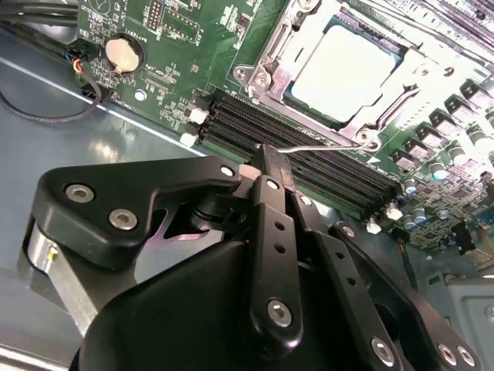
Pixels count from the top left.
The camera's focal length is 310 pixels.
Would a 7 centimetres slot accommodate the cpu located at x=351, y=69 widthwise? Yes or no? Yes.
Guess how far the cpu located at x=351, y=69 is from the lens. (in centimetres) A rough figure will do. 16 centimetres.
